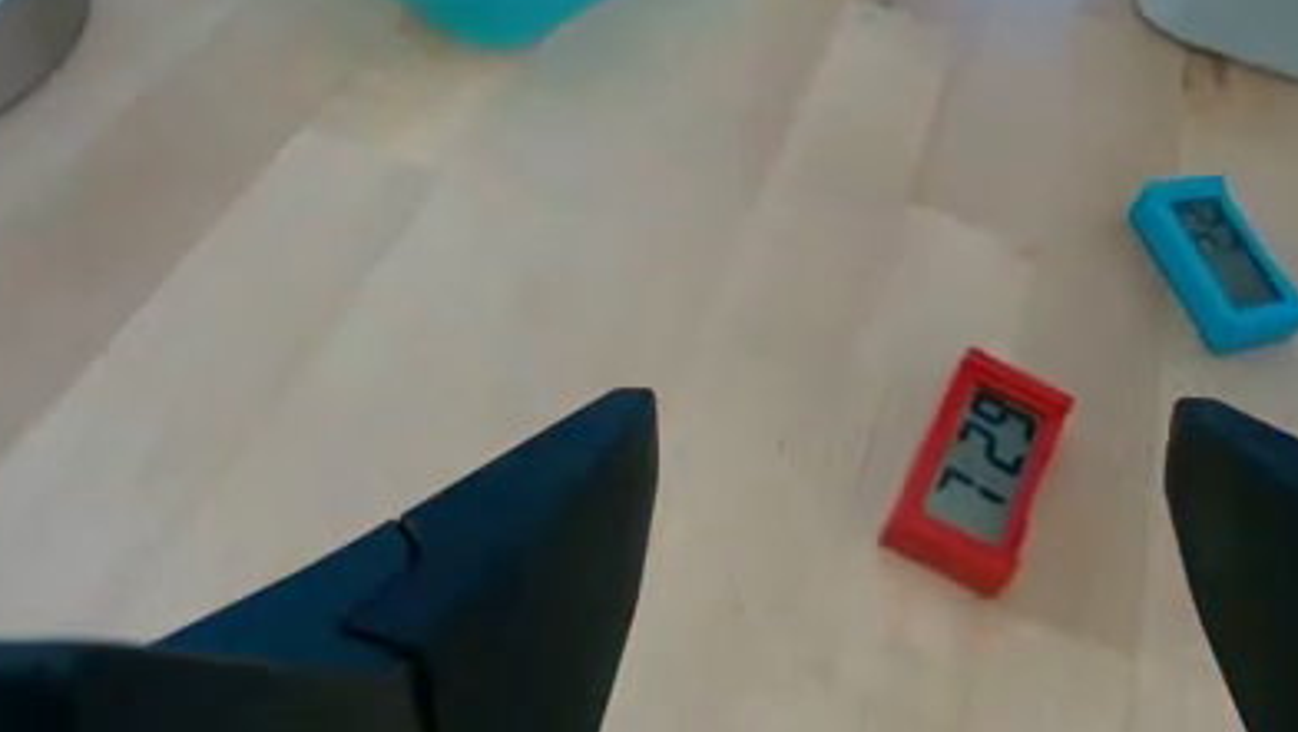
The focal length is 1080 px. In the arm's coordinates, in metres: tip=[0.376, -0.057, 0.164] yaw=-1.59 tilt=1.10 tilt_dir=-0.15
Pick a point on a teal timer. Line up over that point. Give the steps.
Teal timer: at (1213, 263)
Where the gripper would land: below the picture
Error right in the picture: about 0.164 m
Error up in the picture: about 0.179 m
Picture right, in the arm's axes = (cos(yaw), sin(yaw)) = (cos(-1.59), sin(-1.59)) = (-0.019, -1.000)
Picture up, in the arm's axes = (-sin(yaw), cos(yaw)) = (1.000, -0.019)
Move = error right * picture right + error up * picture up = 0.164 * (-0.019, -1.000) + 0.179 * (1.000, -0.019) = (0.176, -0.167) m
Target = tip + move = (0.376, -0.057) + (0.176, -0.167) = (0.552, -0.224) m
Length of the move = sqrt(0.176^2 + (-0.167)^2) = 0.243 m
Already lined up (within 0.02 m)? 0.243 >= 0.02, so no
